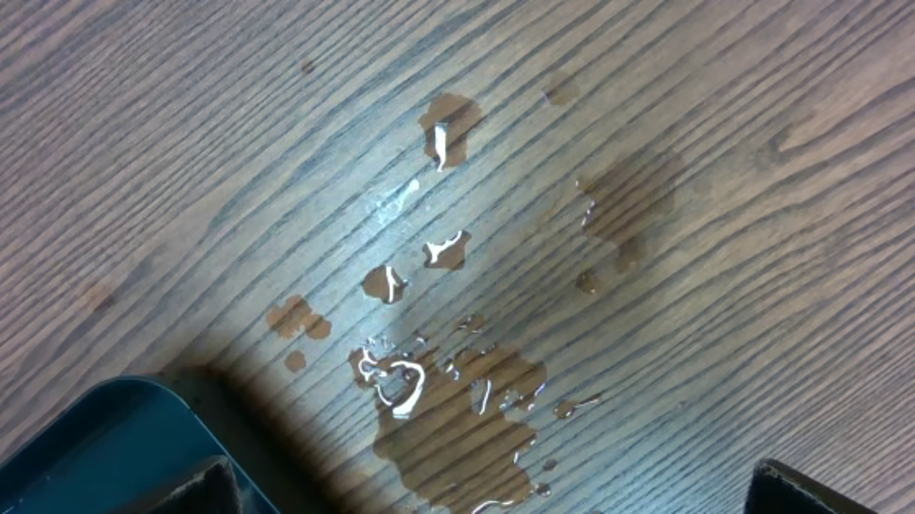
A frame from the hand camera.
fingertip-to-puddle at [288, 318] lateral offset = left by 9 centimeters
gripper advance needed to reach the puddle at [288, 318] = 13 centimeters
